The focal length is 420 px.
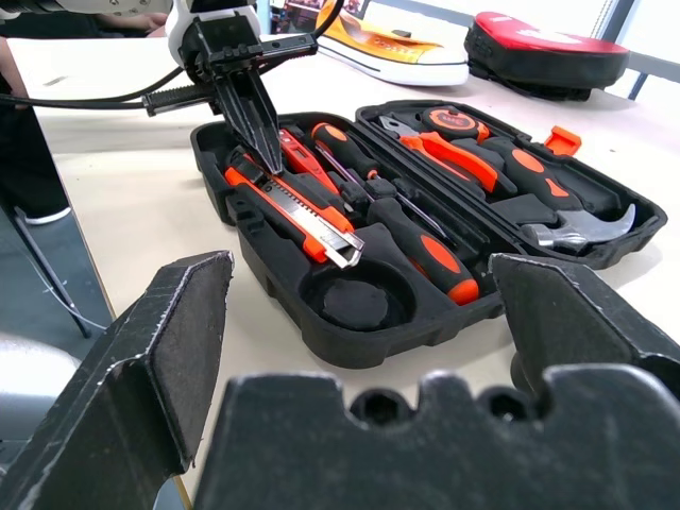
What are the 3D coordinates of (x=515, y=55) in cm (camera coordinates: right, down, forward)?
(23.9, -26.3, 55.8)

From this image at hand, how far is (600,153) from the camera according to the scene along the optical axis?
0.47 meters

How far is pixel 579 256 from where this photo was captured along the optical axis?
26.7 centimetres

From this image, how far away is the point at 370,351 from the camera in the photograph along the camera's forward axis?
0.602ft

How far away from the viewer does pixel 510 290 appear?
0.312 ft

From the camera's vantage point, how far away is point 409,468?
4.2 cm

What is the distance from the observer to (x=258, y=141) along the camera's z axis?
268 millimetres

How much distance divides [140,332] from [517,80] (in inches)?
24.92

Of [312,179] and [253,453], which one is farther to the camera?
[312,179]

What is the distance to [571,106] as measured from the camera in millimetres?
612

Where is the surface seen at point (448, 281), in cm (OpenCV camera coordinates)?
(5.9, 1.5, 22.0)

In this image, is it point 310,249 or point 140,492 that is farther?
point 310,249

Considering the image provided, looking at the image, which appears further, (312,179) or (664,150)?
(664,150)

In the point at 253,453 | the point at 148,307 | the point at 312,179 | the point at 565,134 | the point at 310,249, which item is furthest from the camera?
the point at 565,134

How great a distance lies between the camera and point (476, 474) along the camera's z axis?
1.60 inches

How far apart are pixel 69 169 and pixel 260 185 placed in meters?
0.16

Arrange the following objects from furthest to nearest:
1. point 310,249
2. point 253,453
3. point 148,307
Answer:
point 310,249 → point 148,307 → point 253,453

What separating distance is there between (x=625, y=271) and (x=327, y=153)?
22.9 cm

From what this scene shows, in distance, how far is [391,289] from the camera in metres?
0.22

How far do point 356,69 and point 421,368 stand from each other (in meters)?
0.52

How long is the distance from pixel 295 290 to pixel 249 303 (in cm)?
3.6

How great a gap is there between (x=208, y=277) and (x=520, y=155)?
32.2 centimetres

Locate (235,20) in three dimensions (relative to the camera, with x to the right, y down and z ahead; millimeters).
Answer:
(-63, -143, 257)
